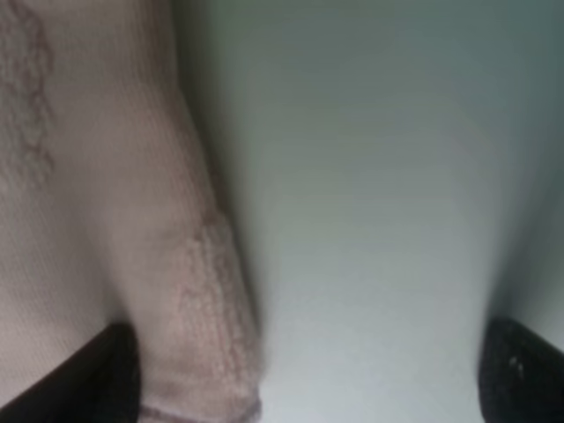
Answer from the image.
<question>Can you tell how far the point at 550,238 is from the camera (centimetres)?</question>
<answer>~11.2 centimetres</answer>
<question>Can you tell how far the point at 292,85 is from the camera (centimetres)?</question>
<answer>~10.6 centimetres</answer>
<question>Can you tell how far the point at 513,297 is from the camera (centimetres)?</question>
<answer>~11.7 centimetres</answer>
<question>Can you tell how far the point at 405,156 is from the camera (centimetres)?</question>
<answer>~10.9 centimetres</answer>
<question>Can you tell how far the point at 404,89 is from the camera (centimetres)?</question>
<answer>~10.5 centimetres</answer>
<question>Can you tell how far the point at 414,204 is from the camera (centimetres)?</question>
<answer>~11.2 centimetres</answer>
